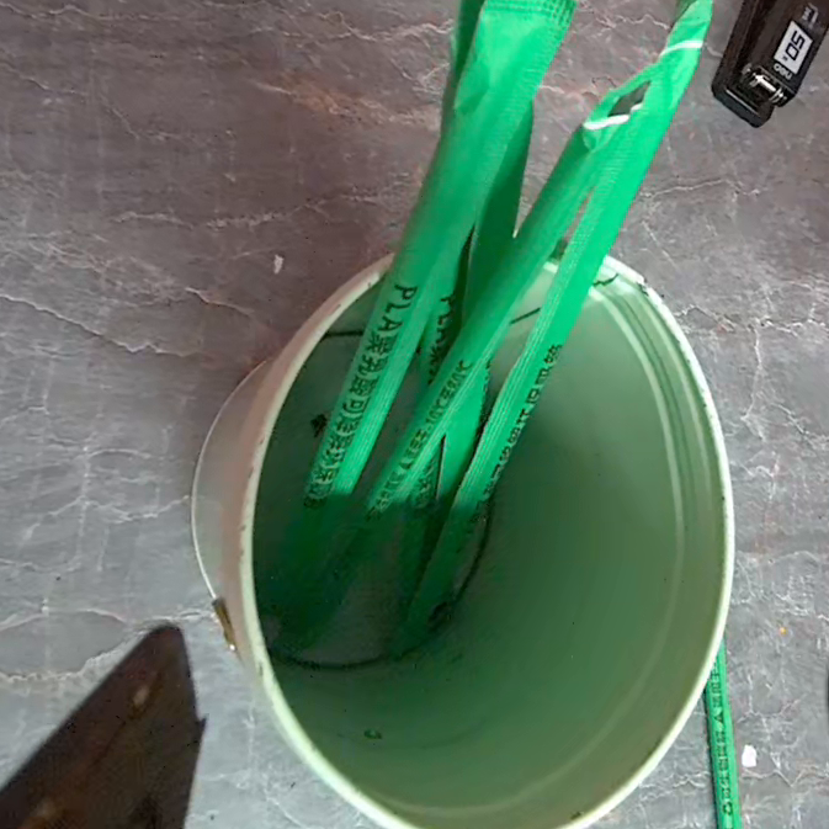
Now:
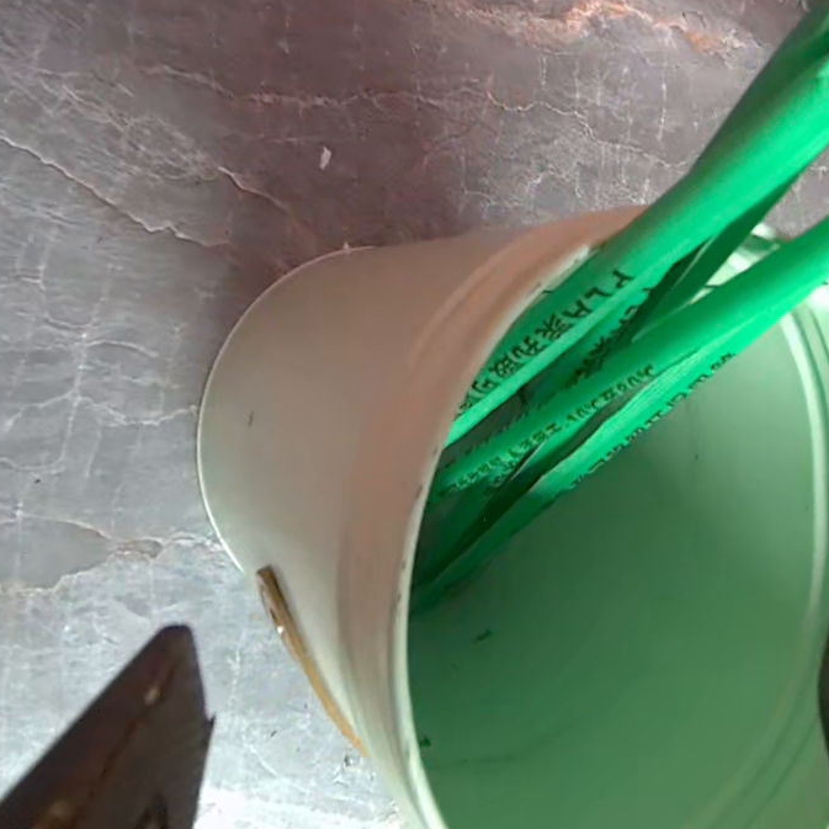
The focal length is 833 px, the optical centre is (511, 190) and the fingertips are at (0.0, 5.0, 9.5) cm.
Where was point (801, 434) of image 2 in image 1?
[652, 412]
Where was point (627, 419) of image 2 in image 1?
[501, 421]
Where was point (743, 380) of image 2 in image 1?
[602, 373]
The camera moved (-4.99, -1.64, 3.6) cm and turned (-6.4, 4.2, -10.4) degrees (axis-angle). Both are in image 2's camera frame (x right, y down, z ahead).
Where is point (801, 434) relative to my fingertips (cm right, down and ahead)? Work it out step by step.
In image 1: (652, 412)
Lens distortion: small
With the camera's turn undone = (652, 412) rotated by (6.4, -4.2, 10.4) degrees = (555, 329)
Parallax in x = 555 - 801 = -246 px
Pixels from centre = 555 - 511 = 44 px
Depth = (focal length · move right - pixels from centre · move ahead) / parallax = (833 · (-4.99) - 44 · 3.6) / (-246) = (-4156.67 - 158.4) / (-246) = -4315.07 / (-246) = 17.5 cm
Right of the camera ≈ 6.1 cm
Down from the camera ≈ 4.8 cm
Offset = (right, down, depth) - fingertips = (6.1, 4.8, 17.5) - (0.0, 5.0, 9.5) = (6.1, -0.2, 8.0) cm
Between the fingers? no
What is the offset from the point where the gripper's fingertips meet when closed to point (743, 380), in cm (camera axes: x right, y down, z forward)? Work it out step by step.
In image 1: (602, 373)
Lens distortion: small
With the camera's turn undone = (602, 373) rotated by (6.4, -4.2, 10.4) degrees = (514, 285)
Parallax in x = 514 - 743 = -229 px
Pixels from centre = 514 - 511 = 3 px
Depth = (focal length · move right - pixels from centre · move ahead) / parallax = (833 · (-4.99) - 3 · 3.6) / (-229) = (-4156.67 - 10.8) / (-229) = -4167.47 / (-229) = 18.2 cm
Right of the camera ≈ 5.1 cm
Down from the camera ≈ 3.9 cm
Offset = (right, down, depth) - fingertips = (5.1, 3.9, 18.2) - (0.0, 5.0, 9.5) = (5.1, -1.1, 8.7) cm
Between the fingers? no
